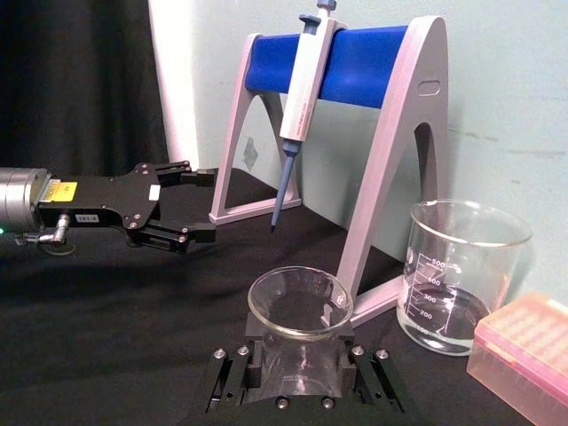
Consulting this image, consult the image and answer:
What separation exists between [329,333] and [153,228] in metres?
0.209

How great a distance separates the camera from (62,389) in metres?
0.275

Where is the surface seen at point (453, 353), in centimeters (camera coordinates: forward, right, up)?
(30.8, 15.3, -12.5)

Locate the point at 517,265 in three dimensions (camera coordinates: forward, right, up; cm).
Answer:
(33.4, 22.8, -5.1)

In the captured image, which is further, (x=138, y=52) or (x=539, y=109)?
(x=138, y=52)

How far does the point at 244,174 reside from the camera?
0.789m

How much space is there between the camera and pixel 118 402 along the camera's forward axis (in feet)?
0.872

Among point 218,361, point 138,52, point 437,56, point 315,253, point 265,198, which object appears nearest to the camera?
point 218,361

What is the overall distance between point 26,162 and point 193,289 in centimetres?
75.6

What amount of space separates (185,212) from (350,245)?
0.351m

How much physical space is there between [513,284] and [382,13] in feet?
1.080

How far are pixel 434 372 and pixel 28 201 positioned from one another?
0.367 metres

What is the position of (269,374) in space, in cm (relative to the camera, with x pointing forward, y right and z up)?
(14.0, -0.5, -6.5)

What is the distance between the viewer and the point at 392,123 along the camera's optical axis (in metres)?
0.281

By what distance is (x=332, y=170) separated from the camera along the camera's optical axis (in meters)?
0.547

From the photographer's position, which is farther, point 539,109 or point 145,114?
point 145,114

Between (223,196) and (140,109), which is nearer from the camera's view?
(223,196)

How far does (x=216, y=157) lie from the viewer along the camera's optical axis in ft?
3.086

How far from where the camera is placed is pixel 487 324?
0.899ft

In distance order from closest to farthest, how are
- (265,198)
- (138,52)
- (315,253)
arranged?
(315,253) → (265,198) → (138,52)

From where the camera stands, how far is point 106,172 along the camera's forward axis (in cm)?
95.3

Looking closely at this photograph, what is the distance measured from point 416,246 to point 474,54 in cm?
19.2

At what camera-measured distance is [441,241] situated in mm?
276
